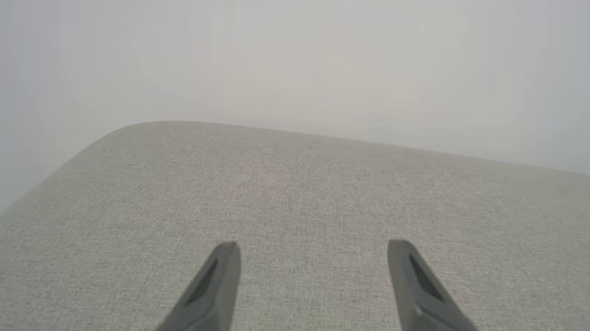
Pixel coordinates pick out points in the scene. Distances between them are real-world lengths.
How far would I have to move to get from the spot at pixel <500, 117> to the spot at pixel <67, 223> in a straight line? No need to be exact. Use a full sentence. As the crow flies, the spot at pixel <500, 117> to the spot at pixel <67, 223> is 64 cm.
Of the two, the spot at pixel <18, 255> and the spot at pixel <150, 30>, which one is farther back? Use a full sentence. In this photo, of the spot at pixel <18, 255> and the spot at pixel <150, 30>, the more distant one is the spot at pixel <150, 30>.
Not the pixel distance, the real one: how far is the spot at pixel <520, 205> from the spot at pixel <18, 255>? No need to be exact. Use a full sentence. The Euclidean distance from the spot at pixel <520, 205> to the spot at pixel <18, 255> measures 42 cm.
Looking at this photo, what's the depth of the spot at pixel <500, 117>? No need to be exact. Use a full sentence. The photo places the spot at pixel <500, 117> at a depth of 62 cm.
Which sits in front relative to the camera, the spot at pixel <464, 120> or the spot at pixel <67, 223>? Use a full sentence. Between the spot at pixel <464, 120> and the spot at pixel <67, 223>, the one that comes first in depth is the spot at pixel <67, 223>.
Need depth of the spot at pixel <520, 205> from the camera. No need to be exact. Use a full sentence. The camera is separated from the spot at pixel <520, 205> by 33 cm.
